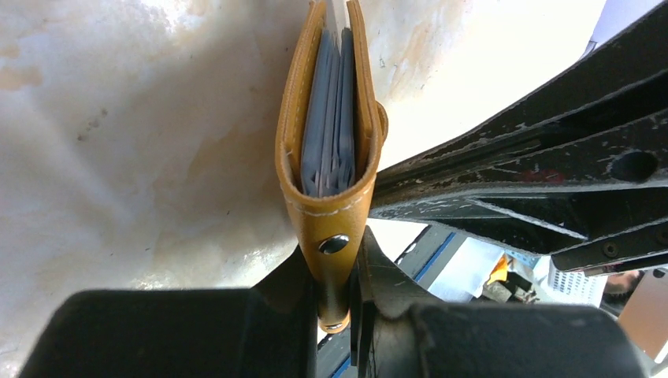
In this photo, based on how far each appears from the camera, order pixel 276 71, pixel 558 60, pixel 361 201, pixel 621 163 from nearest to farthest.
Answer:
pixel 361 201
pixel 621 163
pixel 276 71
pixel 558 60

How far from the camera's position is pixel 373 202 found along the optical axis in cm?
12.6

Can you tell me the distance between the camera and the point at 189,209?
0.353 ft

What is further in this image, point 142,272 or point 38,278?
point 142,272

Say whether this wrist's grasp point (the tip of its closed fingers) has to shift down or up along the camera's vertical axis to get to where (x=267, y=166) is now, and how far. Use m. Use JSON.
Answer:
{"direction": "up", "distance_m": 0.028}

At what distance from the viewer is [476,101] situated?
0.270 meters

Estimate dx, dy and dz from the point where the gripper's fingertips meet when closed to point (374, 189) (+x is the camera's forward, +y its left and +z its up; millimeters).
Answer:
(-22, -13, 19)

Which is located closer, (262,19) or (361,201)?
(361,201)

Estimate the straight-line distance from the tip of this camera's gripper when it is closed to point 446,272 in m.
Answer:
0.337

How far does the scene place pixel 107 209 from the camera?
8.8 centimetres

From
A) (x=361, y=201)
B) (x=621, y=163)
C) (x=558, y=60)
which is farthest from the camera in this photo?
(x=558, y=60)

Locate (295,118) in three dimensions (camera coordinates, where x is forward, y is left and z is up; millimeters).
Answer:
(77, 10, 16)

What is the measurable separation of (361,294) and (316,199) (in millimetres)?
34

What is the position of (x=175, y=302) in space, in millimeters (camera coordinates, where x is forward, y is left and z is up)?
(33, 16, -11)

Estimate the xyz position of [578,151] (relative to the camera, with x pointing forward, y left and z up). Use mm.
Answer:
(94, -66, 10)

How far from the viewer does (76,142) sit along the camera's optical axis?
0.076 meters

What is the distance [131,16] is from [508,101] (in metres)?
0.348

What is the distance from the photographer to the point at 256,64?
0.103 meters

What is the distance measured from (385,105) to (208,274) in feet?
0.366

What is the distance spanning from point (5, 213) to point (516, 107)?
0.135 metres

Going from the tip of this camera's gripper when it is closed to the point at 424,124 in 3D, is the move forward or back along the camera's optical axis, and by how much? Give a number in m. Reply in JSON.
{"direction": "forward", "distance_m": 0.065}

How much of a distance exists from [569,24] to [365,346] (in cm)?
48.5

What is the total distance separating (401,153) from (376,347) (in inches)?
6.19

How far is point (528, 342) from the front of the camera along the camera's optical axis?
3.2 centimetres

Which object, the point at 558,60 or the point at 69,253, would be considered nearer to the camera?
the point at 69,253

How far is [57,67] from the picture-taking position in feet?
0.224

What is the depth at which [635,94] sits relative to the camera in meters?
0.091
